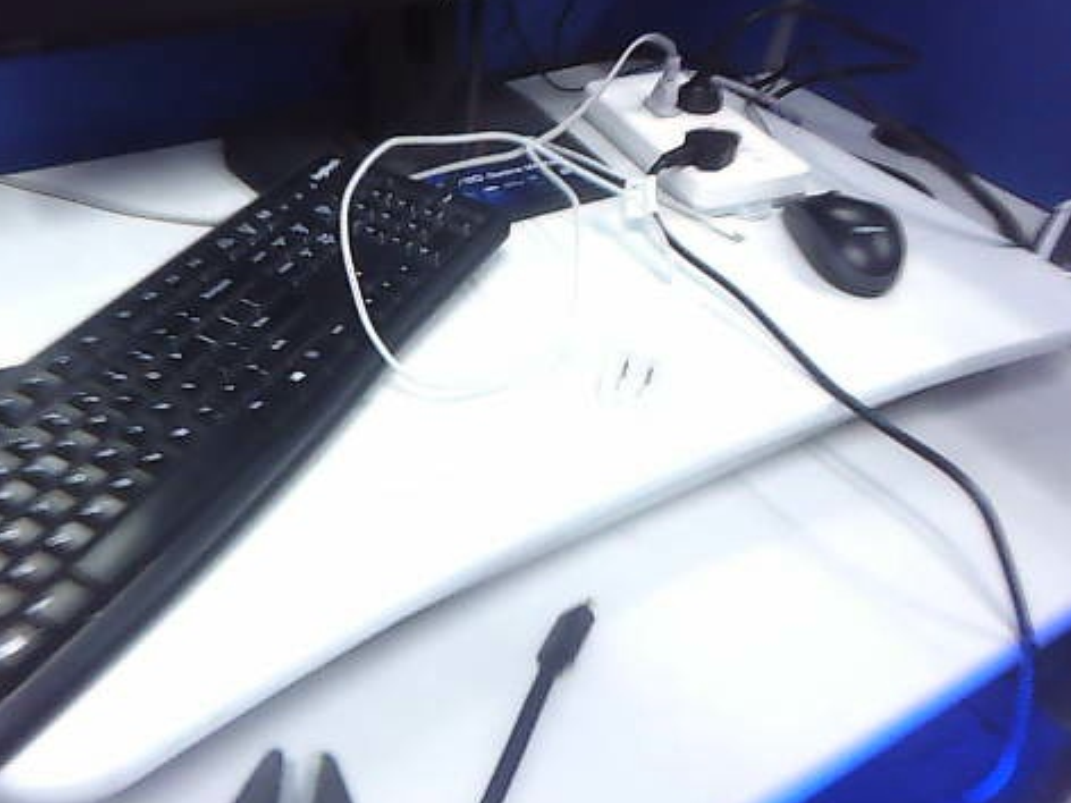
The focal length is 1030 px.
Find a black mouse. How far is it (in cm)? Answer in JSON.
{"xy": [852, 241], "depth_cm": 65.5}
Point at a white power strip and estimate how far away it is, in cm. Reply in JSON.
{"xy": [768, 173], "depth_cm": 72.0}
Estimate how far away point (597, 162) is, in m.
0.765
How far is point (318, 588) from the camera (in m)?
0.452
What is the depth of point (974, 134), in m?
0.916
